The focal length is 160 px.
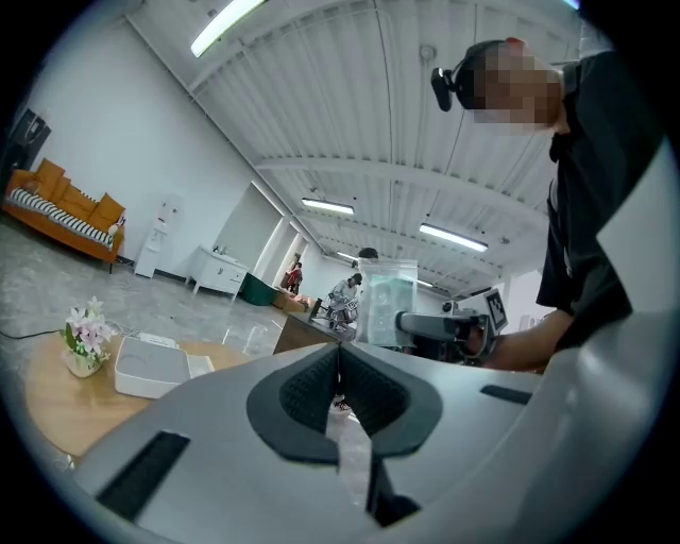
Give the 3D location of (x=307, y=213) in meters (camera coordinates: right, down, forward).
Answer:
(-0.937, -1.646, 4.501)

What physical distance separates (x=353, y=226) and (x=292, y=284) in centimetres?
256.6

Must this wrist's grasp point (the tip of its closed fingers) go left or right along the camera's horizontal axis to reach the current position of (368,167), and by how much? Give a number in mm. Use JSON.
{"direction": "right", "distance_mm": 405}

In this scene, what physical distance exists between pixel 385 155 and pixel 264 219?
3.41m

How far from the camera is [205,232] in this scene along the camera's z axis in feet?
8.49

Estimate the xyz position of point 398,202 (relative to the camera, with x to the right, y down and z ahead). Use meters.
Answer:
(1.085, -1.219, 2.700)

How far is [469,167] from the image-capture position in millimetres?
1445

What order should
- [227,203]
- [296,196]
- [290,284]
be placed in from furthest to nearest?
[290,284], [296,196], [227,203]

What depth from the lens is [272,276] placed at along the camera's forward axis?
4.94 meters

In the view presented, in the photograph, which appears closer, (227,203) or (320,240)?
(227,203)

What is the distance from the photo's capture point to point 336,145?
6.617 ft

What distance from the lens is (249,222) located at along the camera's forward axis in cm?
359.9

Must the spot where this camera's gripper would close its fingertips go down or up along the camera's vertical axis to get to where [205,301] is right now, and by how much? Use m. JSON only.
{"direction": "down", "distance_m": 0.507}

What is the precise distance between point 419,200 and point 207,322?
3.70m

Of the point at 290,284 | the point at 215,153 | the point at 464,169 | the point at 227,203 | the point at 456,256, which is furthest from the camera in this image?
the point at 290,284

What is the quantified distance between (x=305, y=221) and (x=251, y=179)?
7.132 ft

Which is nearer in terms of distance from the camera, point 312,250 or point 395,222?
point 395,222

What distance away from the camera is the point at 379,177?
234.7 cm

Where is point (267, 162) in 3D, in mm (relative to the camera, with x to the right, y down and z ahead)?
(-1474, -2187, 2746)

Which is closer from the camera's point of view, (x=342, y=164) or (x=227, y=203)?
(x=342, y=164)

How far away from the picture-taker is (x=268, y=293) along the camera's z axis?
4082mm

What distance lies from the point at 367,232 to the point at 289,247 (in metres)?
2.65

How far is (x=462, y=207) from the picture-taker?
2082 mm

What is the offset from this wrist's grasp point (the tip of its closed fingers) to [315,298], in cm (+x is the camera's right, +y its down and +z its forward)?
(-80.5, 89.4, 500.3)

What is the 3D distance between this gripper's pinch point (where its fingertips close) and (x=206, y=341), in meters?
2.04

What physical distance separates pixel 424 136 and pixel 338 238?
4.16 metres

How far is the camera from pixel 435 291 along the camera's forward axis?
4820 millimetres
